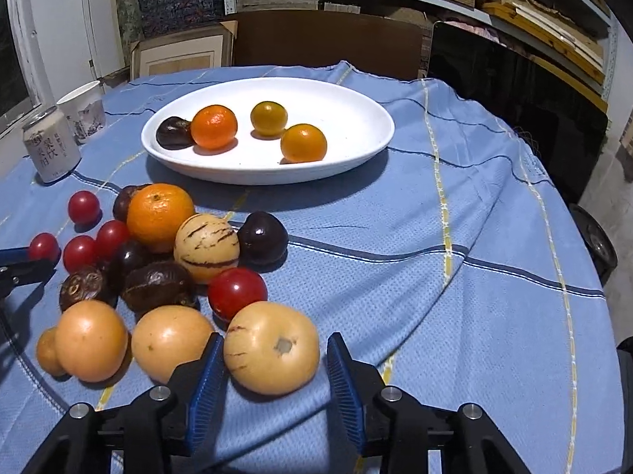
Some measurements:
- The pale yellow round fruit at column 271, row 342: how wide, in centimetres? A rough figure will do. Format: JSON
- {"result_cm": 4}
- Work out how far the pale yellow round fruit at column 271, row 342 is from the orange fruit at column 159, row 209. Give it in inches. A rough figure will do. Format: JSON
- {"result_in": 4}
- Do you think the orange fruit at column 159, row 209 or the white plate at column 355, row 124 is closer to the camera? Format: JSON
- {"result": "orange fruit"}
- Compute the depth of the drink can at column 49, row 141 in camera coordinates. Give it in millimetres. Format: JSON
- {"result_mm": 227}
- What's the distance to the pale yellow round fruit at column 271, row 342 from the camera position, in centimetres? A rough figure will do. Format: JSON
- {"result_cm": 11}
